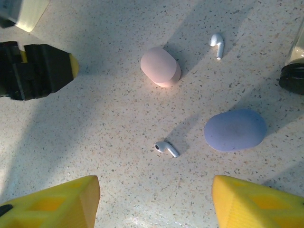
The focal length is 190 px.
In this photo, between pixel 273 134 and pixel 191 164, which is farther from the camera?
pixel 191 164

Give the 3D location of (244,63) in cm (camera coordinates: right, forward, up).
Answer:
(10.7, 21.7, 6.2)

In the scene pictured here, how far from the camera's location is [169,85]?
246 mm

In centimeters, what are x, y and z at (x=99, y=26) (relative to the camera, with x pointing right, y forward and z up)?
(-10.0, 34.8, 16.9)

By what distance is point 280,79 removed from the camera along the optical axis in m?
0.175

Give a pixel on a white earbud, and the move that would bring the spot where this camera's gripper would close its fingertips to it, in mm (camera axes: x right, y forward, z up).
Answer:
(165, 147), offset (15, 143, -5)

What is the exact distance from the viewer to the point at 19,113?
16.60 inches

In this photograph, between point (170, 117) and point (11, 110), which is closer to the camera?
point (170, 117)

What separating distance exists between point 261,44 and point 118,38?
220 millimetres

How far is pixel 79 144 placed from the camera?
318mm

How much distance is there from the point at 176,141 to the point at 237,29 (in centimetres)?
15.8

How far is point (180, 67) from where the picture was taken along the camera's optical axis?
25.5cm

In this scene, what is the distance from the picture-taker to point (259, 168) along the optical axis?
0.191 meters

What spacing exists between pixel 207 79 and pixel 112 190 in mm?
204

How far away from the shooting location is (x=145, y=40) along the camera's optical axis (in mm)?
291

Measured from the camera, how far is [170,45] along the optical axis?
0.879 ft

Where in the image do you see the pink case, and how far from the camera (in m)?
[160, 67], 0.239 m

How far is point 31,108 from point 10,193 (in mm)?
183

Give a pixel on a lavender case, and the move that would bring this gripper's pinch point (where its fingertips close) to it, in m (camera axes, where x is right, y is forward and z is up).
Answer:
(235, 129), offset (0.081, 0.091, 0.021)

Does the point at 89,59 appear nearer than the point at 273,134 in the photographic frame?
No
